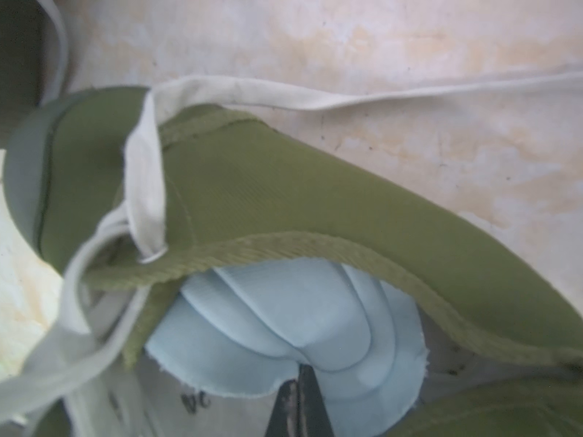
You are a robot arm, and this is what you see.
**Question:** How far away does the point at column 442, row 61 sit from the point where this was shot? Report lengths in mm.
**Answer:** 103 mm.

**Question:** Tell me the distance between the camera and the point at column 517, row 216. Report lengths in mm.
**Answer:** 102 mm.

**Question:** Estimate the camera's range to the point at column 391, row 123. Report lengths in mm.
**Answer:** 113 mm.

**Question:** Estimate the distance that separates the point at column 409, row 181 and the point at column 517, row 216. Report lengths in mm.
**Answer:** 46 mm.

